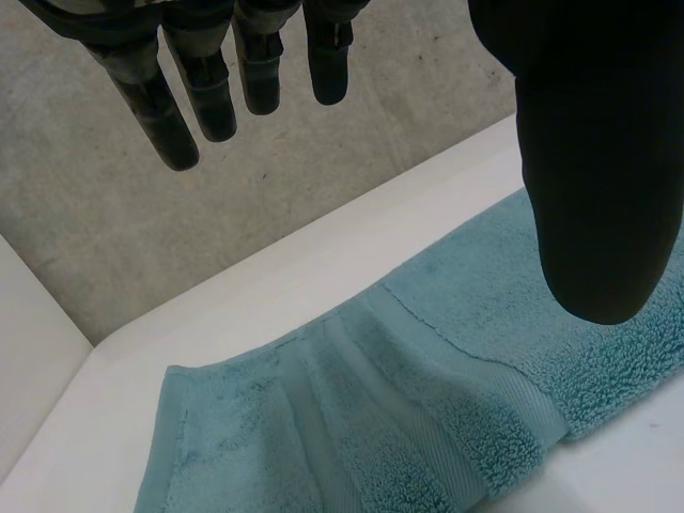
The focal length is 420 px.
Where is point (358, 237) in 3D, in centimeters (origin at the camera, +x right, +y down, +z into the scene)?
(2.0, -2.9, 55.1)

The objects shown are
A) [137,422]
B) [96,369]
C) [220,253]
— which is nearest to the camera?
[137,422]

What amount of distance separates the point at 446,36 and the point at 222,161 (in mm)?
408

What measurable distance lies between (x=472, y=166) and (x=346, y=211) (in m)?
0.200

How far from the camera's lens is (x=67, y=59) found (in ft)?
1.806

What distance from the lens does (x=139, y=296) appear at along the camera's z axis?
650mm

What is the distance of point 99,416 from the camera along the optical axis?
41.1 centimetres

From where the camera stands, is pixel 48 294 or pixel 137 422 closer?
pixel 137 422

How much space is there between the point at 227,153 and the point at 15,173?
0.930 ft

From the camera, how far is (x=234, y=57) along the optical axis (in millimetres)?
597

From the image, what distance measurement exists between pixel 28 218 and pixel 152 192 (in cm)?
16.9

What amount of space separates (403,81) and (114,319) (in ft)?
1.933

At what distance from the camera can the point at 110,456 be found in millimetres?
337

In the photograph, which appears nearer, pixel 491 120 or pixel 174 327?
pixel 174 327

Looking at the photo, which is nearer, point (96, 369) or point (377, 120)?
point (96, 369)

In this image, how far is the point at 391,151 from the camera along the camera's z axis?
0.695 meters

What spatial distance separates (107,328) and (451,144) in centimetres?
63.4

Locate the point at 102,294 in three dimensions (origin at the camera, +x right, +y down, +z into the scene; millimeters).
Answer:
(-367, 52, 635)

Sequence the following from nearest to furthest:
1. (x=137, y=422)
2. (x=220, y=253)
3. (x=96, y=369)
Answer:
1. (x=137, y=422)
2. (x=96, y=369)
3. (x=220, y=253)

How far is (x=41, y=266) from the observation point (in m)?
0.604

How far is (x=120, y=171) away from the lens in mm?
600

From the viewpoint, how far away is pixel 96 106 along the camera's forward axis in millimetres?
572

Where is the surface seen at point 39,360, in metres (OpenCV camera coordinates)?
(-0.371, 0.123, 0.507)
